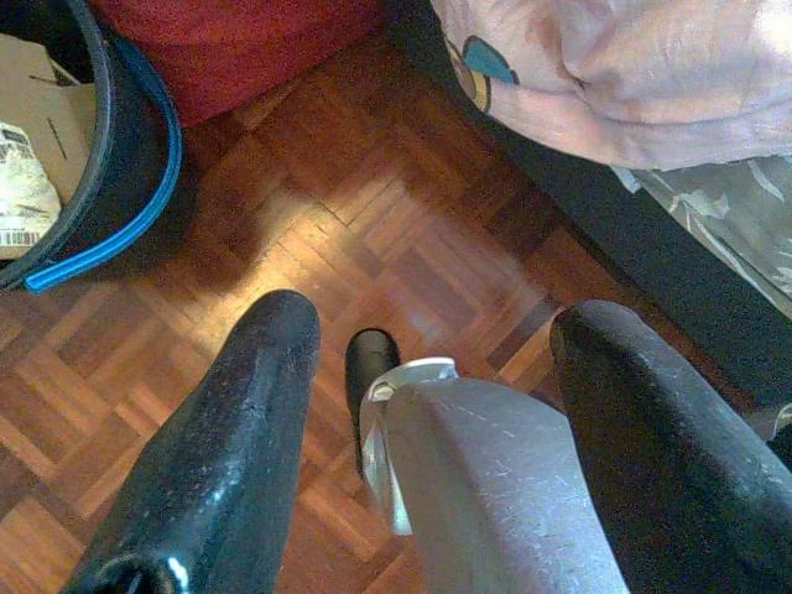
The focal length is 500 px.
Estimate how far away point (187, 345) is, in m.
0.635
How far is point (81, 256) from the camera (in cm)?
36.6
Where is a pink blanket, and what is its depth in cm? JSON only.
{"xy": [628, 83], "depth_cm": 31.8}
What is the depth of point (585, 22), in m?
0.305
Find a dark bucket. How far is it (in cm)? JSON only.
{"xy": [144, 149], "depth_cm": 41.2}
